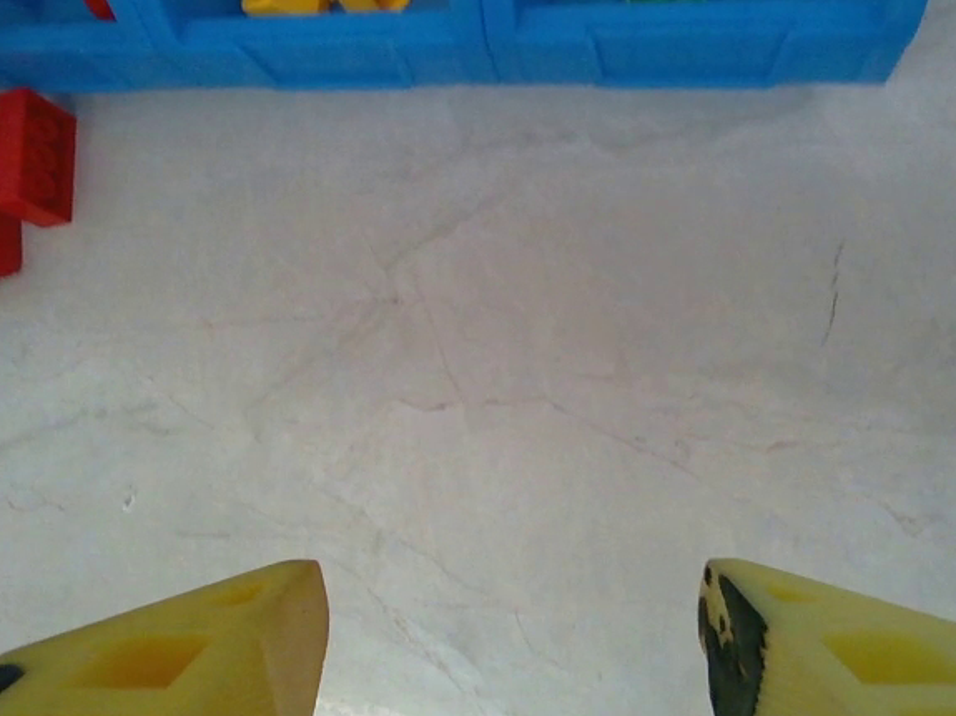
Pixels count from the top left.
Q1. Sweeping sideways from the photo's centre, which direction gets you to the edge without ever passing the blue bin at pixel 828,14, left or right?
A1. Left

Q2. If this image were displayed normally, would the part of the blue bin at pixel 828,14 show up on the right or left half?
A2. Right

